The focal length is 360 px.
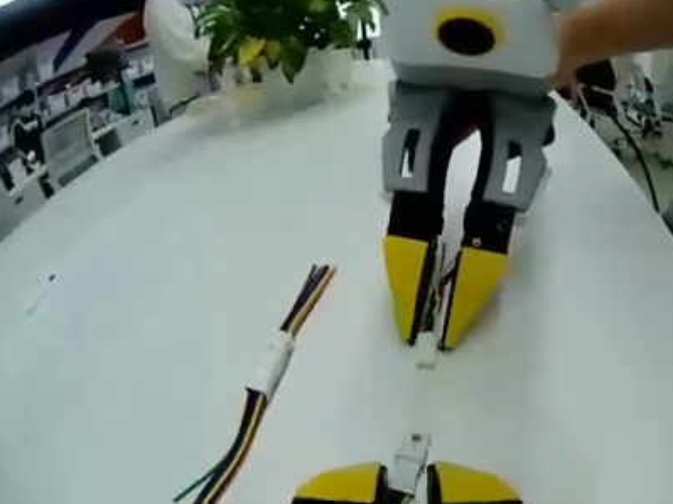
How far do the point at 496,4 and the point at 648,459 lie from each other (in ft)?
0.628

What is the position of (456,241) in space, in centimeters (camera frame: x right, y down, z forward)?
(7.8, -0.8, 22.5)

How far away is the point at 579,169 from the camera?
1.007 ft

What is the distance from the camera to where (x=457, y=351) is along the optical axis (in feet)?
0.500

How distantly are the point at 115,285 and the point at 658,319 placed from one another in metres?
0.390

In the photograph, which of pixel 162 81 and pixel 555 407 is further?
pixel 162 81

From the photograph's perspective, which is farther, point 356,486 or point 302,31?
point 302,31

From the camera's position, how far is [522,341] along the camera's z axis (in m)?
0.149

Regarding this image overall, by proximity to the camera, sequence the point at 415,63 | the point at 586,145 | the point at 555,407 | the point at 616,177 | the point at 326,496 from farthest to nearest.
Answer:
the point at 586,145, the point at 616,177, the point at 415,63, the point at 555,407, the point at 326,496

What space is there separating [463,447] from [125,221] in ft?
1.373

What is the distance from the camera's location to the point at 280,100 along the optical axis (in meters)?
0.655

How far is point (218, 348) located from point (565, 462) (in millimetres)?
175

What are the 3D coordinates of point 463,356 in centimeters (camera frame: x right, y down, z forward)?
(5.7, 4.7, 14.9)

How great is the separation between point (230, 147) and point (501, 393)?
519mm

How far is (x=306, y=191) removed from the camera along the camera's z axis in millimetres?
327

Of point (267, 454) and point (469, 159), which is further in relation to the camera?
point (469, 159)

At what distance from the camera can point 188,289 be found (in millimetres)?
232

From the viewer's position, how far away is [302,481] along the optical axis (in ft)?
0.377

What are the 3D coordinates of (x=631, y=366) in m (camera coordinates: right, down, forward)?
(0.138, 0.052, 0.119)

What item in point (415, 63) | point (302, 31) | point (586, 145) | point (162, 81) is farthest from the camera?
point (162, 81)

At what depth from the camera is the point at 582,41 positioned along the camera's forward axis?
17.4cm

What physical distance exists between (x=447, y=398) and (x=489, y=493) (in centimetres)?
6.5

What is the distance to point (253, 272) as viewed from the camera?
233 millimetres
